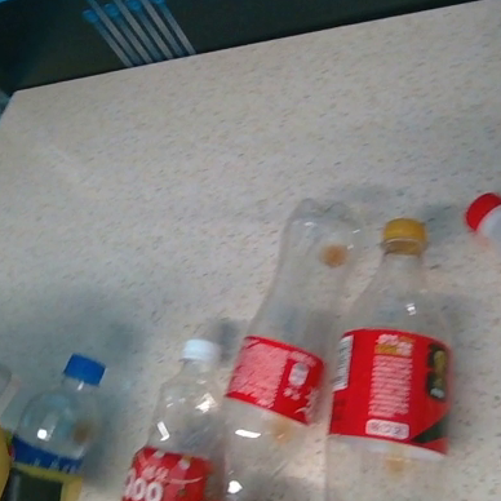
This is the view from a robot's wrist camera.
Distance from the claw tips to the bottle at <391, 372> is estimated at 21 centimetres.
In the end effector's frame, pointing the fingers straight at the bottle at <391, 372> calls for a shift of 8 centimetres to the right and 12 centimetres down.
